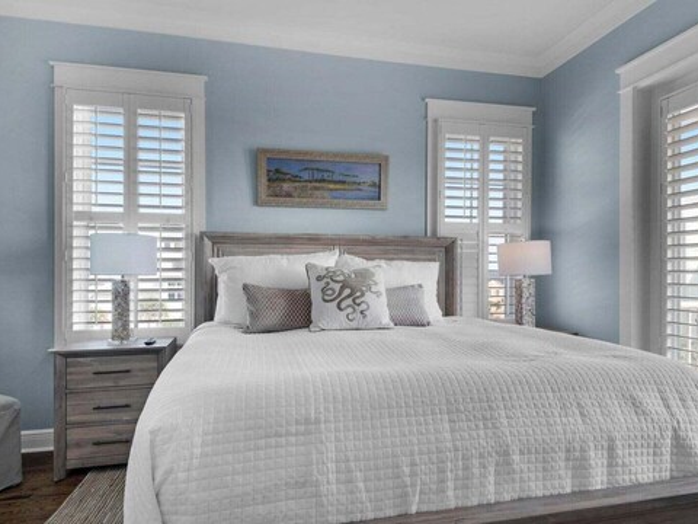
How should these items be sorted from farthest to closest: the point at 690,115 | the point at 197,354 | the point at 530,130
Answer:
the point at 530,130, the point at 690,115, the point at 197,354

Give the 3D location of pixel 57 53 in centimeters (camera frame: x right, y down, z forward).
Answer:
(-187, -134, 302)

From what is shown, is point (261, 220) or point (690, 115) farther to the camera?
point (261, 220)

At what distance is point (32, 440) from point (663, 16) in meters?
4.60

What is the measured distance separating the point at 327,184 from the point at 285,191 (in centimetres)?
31

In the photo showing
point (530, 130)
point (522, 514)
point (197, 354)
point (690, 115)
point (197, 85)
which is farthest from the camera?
point (530, 130)

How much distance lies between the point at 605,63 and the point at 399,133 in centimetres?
145

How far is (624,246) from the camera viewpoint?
301 centimetres

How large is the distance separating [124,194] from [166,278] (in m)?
0.61

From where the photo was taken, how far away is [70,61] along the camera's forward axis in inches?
119

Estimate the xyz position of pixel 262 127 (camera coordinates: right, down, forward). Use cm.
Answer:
(-62, -96, 335)

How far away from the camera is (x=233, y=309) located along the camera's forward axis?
2.77 m

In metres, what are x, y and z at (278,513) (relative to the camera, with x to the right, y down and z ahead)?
(-0.17, 0.61, 1.16)

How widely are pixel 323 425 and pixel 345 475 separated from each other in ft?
0.44

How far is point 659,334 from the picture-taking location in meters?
2.90

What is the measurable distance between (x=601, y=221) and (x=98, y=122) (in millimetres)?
3419

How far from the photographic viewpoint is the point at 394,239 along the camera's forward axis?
3.46m

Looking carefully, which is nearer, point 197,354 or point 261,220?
point 197,354

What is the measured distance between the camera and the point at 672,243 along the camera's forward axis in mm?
2776

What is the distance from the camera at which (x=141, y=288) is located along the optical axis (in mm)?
3098

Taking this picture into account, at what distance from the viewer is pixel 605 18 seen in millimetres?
3107

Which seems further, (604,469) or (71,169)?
(71,169)

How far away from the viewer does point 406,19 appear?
3204 millimetres
